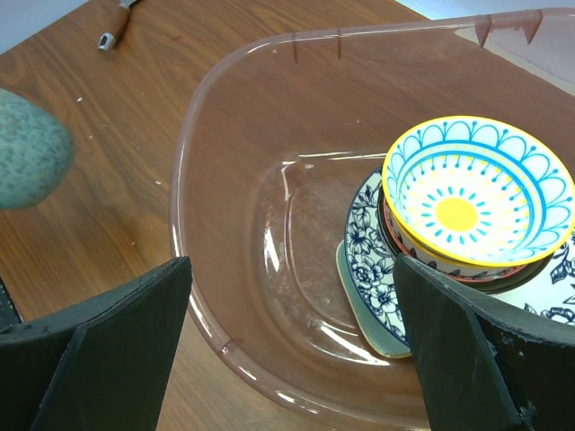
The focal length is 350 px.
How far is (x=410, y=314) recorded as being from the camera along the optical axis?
0.13 metres

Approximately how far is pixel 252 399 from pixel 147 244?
0.22m

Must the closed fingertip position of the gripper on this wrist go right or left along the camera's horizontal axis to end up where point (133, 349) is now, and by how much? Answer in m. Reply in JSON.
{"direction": "left", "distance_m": 0.043}

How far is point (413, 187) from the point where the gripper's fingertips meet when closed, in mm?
166

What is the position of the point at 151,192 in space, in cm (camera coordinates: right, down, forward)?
(-19.1, -3.8, 46.9)

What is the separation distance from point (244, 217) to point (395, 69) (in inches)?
9.29

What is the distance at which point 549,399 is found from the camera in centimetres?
6.0

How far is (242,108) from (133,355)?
0.30 metres

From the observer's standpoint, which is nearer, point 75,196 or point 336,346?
point 336,346

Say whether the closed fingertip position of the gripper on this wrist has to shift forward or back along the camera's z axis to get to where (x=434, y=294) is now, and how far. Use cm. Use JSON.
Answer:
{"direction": "back", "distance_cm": 4.3}

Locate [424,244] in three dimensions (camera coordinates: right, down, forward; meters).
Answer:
(0.081, 0.015, 0.221)

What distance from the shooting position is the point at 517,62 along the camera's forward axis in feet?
1.12

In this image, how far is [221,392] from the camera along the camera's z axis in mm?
359

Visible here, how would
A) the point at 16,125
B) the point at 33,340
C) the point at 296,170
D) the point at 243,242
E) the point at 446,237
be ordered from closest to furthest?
the point at 33,340 → the point at 446,237 → the point at 16,125 → the point at 243,242 → the point at 296,170

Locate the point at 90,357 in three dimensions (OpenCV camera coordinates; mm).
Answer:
(-45, 30, 77)

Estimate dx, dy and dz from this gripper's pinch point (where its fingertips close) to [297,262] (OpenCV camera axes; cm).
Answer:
(0.5, 3.0, 25.6)

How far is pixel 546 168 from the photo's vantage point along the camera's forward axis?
241 millimetres

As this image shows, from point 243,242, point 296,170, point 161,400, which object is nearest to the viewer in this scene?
point 161,400

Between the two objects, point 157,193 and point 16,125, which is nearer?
point 16,125

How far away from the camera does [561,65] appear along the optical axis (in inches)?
13.33

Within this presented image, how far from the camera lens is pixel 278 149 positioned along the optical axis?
47.2cm

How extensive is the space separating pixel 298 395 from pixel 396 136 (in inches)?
13.76

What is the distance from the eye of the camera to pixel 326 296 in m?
0.39

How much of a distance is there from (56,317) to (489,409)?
10.3cm

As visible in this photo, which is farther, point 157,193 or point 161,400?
point 157,193

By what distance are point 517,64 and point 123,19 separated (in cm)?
61.8

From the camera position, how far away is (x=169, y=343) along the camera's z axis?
12.4 cm
